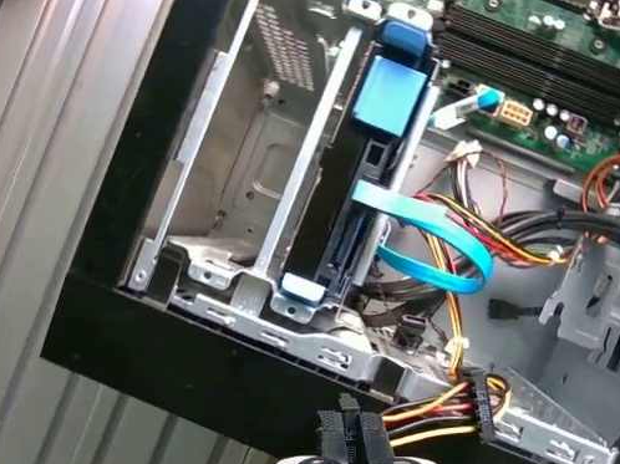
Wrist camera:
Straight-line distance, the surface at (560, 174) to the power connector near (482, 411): 8.8 inches.
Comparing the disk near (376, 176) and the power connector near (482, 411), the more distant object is the disk.
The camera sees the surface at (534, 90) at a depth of 12.5 inches.
